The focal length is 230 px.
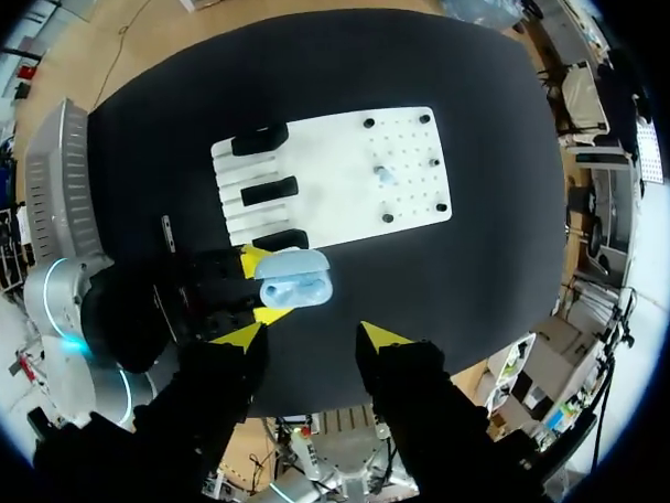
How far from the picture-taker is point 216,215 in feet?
0.884

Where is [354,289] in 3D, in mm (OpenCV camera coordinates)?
(26, 52, 316)

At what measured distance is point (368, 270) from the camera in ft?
1.017

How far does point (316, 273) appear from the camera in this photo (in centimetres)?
15.3

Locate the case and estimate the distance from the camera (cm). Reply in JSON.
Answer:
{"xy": [293, 280], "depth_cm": 15.4}

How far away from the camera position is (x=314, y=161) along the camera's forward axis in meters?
0.261

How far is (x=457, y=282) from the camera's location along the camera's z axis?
1.089ft

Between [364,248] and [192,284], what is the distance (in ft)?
0.687

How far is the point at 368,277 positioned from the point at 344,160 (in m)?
0.155

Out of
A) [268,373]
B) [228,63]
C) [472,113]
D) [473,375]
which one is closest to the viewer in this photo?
[228,63]

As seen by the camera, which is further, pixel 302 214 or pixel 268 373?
pixel 268 373

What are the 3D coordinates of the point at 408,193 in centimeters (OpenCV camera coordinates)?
(9.4, -7.3, 28.3)

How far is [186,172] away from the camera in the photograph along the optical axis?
0.249 meters

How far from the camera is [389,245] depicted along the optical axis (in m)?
0.304

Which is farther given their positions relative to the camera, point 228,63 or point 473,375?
point 473,375

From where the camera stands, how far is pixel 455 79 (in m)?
0.249

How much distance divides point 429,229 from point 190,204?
0.326 meters

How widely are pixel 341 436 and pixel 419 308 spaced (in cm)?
45.2
